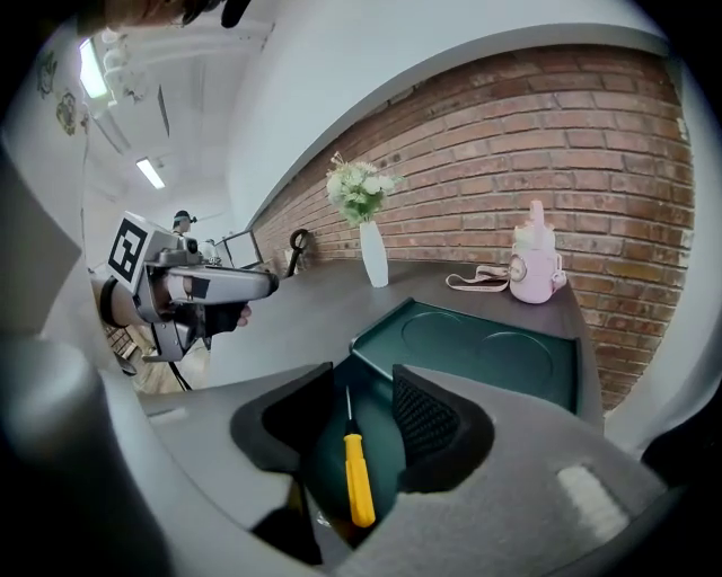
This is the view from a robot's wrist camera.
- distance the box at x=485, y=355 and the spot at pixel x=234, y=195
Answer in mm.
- 3897 millimetres
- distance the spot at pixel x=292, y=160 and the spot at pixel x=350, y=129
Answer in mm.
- 416 millimetres
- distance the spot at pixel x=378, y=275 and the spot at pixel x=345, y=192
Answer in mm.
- 267 millimetres
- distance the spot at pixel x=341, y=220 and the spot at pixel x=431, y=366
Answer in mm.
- 957 millimetres
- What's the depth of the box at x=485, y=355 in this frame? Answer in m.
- 0.15 metres
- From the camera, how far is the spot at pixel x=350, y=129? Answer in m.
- 0.65 metres
